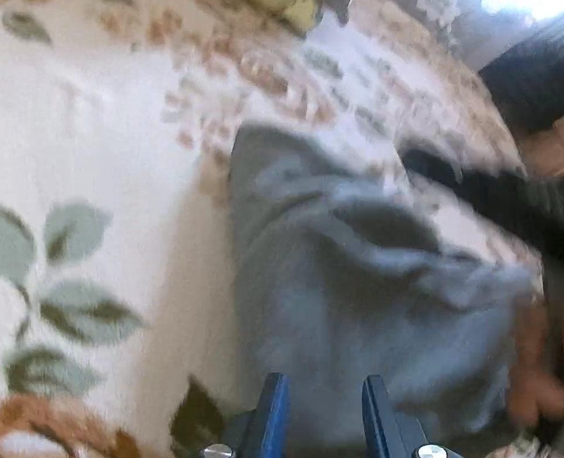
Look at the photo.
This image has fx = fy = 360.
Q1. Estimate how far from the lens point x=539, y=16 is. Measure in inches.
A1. Approximately 47.1in.

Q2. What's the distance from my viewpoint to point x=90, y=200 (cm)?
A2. About 20.3cm from the camera.

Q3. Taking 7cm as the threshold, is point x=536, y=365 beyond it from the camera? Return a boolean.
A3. True

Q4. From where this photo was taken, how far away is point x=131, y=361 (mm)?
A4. It's roughly 165mm from the lens.

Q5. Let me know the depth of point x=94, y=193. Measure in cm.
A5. Maybe 20.8cm.

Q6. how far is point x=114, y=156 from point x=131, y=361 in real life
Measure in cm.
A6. Somewhere around 13.9cm.

